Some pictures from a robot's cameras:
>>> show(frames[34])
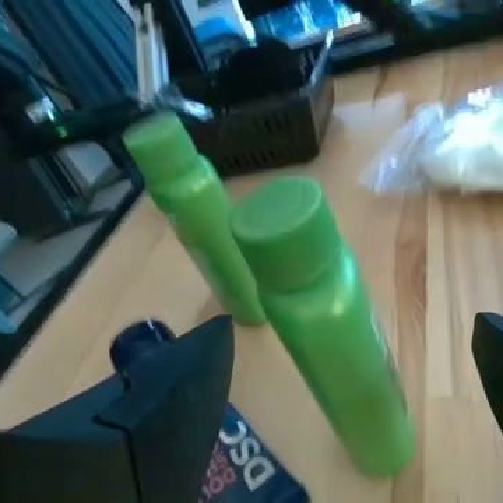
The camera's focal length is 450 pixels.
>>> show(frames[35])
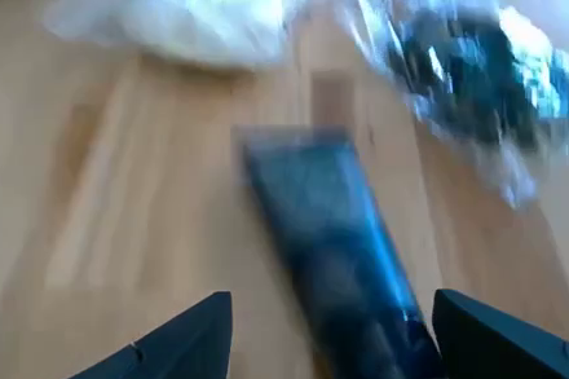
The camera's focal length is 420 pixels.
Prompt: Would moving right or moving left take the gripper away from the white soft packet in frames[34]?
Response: Left.

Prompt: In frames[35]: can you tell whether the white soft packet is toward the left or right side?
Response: Left.

